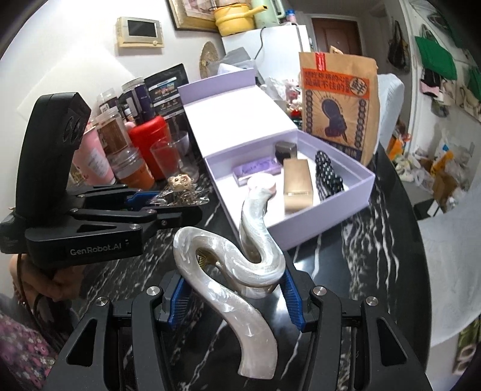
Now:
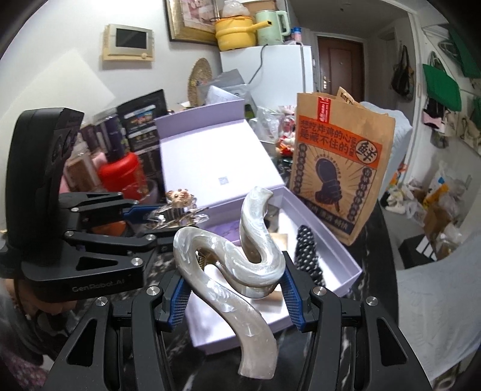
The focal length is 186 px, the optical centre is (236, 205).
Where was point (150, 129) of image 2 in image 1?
[173, 97]
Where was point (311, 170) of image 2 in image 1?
[318, 110]
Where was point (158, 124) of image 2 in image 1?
[181, 91]
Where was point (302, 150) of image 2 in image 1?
[308, 95]
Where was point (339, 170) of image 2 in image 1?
[340, 105]
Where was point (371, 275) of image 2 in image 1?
[385, 193]
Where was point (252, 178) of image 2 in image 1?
[270, 124]
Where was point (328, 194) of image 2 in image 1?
[335, 128]
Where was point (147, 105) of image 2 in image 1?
[169, 78]
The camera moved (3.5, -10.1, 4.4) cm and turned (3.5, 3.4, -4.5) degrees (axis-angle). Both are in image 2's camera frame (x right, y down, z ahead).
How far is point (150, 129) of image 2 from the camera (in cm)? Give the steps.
Match in image 1: (173, 97)
Lens distortion: too large to triangulate
Depth ≈ 39.6 cm
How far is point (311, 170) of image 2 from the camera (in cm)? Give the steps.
Match in image 1: (318, 110)
Lens distortion: too large to triangulate
Depth ≈ 29.0 cm
